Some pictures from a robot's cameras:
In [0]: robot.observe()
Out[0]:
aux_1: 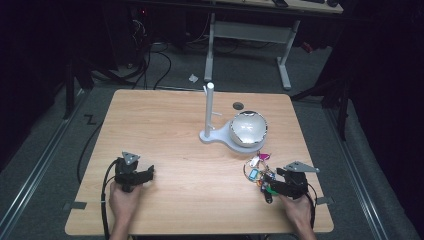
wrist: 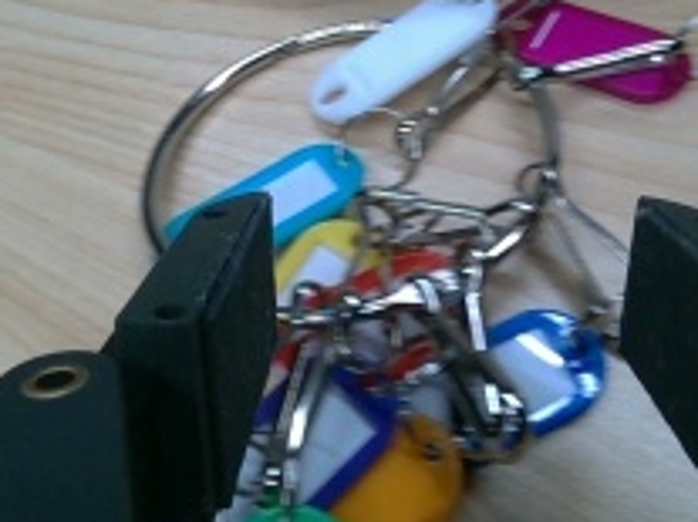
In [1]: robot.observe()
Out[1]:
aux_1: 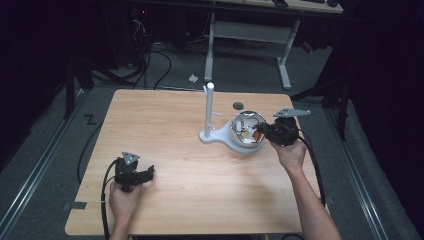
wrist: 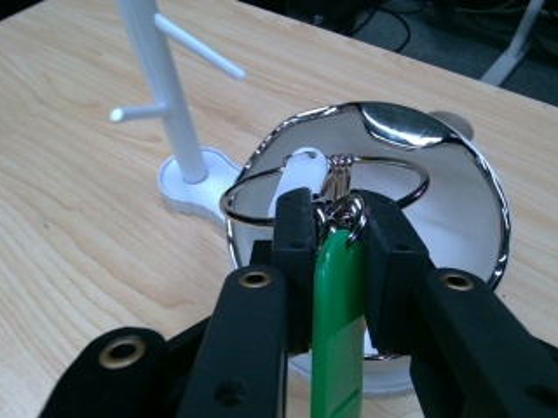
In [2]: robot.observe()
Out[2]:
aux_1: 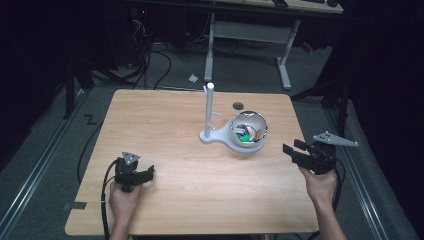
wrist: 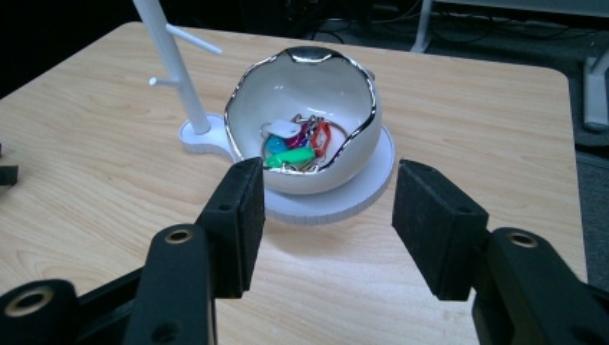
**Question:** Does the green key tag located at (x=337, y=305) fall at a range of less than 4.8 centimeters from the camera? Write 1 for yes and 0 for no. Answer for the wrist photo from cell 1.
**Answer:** 0

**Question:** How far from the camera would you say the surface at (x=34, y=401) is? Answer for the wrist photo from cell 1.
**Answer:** about 22.7 centimeters

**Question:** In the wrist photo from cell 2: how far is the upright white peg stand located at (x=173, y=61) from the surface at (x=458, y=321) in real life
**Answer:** about 33.6 centimeters

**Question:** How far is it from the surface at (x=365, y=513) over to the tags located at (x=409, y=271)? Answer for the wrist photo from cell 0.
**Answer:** about 4.5 centimeters

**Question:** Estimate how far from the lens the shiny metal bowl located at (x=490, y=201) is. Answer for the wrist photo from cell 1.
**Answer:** about 16.4 centimeters

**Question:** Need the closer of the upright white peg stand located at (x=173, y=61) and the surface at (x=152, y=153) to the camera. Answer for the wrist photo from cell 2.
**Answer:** the upright white peg stand located at (x=173, y=61)

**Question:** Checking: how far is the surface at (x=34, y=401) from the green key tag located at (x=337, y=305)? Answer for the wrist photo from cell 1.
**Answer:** about 23.2 centimeters

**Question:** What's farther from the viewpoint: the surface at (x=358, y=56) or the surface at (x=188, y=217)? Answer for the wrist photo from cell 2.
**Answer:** the surface at (x=358, y=56)

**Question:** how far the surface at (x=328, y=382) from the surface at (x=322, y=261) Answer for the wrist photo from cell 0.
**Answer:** about 2.5 centimeters

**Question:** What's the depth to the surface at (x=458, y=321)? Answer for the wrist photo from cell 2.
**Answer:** about 22.4 centimeters

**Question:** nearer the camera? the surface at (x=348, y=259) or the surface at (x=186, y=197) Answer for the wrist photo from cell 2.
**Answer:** the surface at (x=348, y=259)

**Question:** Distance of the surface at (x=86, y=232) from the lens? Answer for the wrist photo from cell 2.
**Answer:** about 31.8 centimeters

